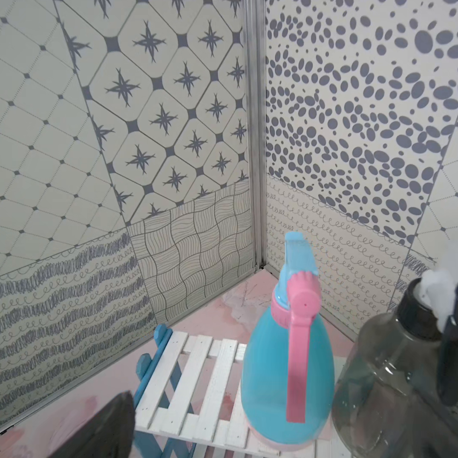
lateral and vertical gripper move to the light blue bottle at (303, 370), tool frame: Right 0.017 meters and down 0.029 meters
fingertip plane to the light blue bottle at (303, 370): 0.040 meters
